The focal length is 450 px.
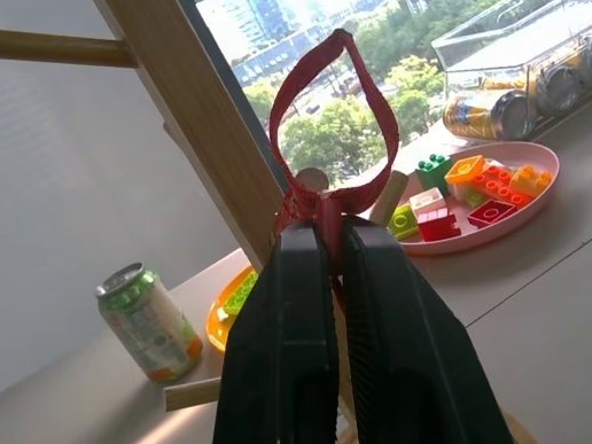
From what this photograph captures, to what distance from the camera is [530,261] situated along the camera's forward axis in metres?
0.376

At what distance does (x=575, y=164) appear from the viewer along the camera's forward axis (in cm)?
47.4

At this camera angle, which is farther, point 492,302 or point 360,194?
point 492,302

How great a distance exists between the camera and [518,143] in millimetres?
518

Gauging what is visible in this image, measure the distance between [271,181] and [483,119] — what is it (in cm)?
48.5

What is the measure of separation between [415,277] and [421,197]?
1.457ft

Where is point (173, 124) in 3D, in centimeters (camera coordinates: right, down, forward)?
(-5.2, -4.2, 19.0)

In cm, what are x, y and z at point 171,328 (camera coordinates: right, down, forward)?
(-12.4, 10.6, 44.9)

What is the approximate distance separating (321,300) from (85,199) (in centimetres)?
78.0

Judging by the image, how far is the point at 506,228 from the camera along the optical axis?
0.421 meters

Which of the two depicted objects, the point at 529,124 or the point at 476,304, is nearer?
the point at 476,304

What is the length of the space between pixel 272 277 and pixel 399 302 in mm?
21

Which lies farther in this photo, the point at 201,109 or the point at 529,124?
the point at 529,124

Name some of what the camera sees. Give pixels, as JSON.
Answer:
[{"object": "red keychain", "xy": [326, 129]}]

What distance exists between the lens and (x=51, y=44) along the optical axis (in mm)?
170

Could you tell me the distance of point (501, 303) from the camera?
34.9 cm

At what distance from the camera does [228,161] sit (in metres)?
0.191

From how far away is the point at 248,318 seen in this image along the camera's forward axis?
0.232 feet
